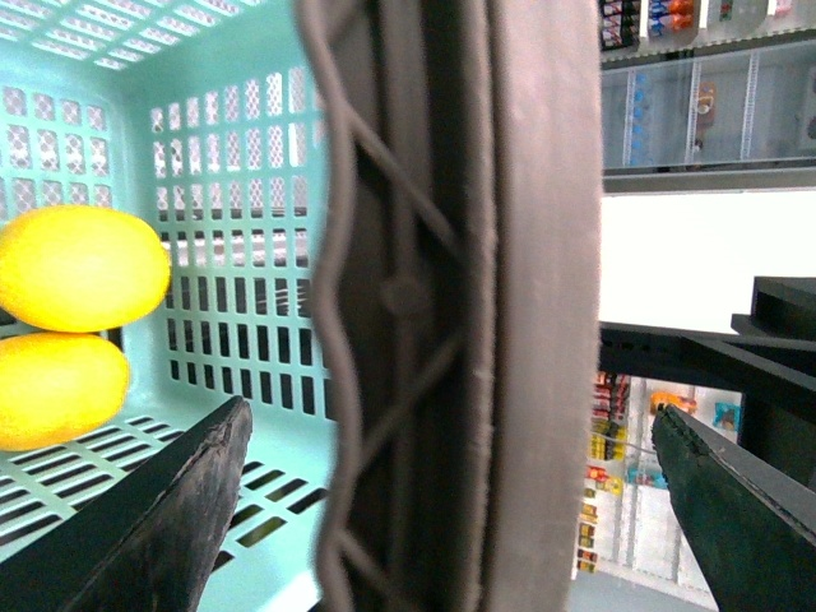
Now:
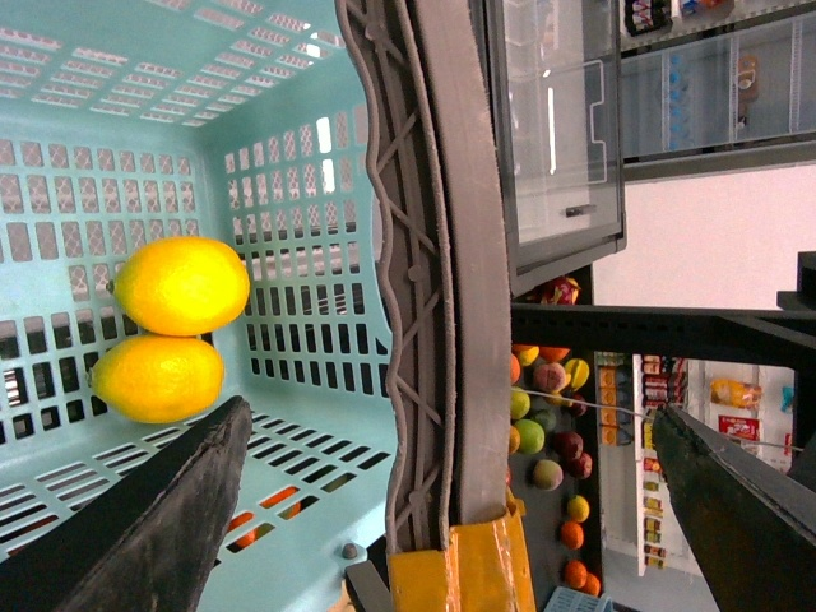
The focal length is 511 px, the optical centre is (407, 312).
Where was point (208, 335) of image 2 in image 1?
[116, 331]
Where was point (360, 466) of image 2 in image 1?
[291, 507]
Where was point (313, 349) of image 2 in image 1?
[245, 355]
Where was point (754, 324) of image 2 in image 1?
[723, 349]
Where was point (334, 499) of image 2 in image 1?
[253, 557]
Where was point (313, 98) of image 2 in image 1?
[263, 47]
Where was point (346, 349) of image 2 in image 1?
[285, 358]
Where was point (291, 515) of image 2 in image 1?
hidden
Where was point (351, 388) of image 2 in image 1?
[288, 404]
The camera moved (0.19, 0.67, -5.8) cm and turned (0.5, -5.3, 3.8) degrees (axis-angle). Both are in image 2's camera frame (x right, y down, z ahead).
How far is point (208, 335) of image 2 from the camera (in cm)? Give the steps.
In image 1: (116, 331)
Lens distortion: small
With the camera's turn undone = (116, 331) rotated by (-0.5, 5.3, -3.8) degrees = (177, 351)
Shift in x = 177 − 208 = -31 px
Pixels from centre = 177 − 407 = -230 px
Depth = (focal length × move right − pixels from centre × move ahead) / shift = (511 × 0.19 − (-230) × (-5.8)) / (-31) = (97.09 − 1334) / (-31) = -1236.91 / (-31) = 39.9 cm
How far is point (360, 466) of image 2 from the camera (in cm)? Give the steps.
In image 1: (291, 507)
Lens distortion: small
With the camera's turn undone = (291, 507) rotated by (-0.5, 5.3, -3.8) degrees = (353, 515)
Shift in y = 515 − 466 = 49 px
Pixels from centre = 515 − 312 = 203 px
Depth = (focal length × move down − pixels from centre × move ahead) / shift = (511 × 0.67 − 203 × (-5.8)) / 49 = (342.37 − (-1177.4)) / 49 = 1519.77 / 49 = 31.0 cm
